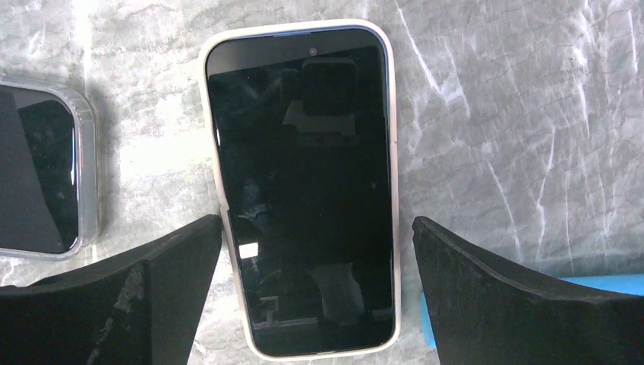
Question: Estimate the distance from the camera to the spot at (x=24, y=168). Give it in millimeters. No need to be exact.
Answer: 134 mm

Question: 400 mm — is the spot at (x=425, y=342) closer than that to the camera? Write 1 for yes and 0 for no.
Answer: 1

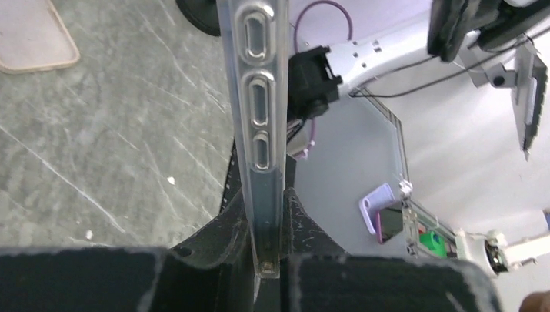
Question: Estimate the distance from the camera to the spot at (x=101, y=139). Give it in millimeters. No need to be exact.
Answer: 357 mm

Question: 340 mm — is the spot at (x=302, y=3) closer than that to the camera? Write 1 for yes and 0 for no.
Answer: 0

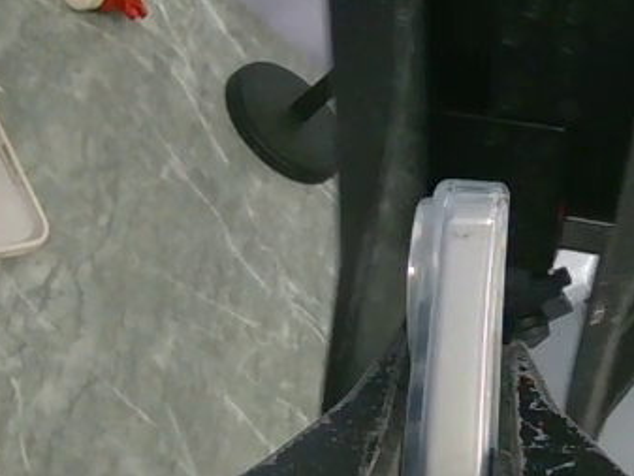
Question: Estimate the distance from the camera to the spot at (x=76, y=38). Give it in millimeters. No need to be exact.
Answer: 580 mm

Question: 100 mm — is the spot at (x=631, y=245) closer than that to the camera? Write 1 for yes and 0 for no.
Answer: 0

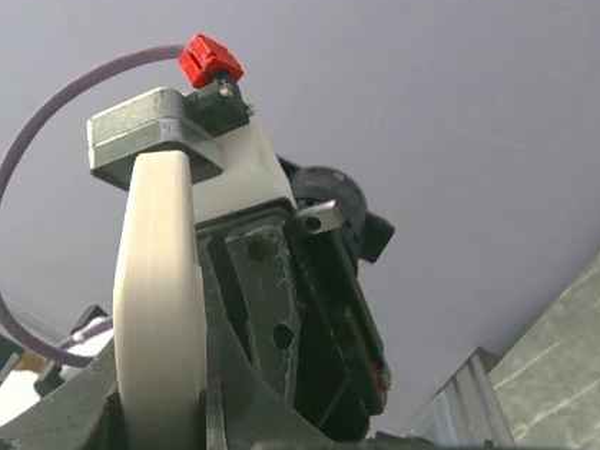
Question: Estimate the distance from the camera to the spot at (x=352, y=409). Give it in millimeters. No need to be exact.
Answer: 258 mm

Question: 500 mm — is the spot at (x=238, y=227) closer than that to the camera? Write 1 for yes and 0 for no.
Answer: 1

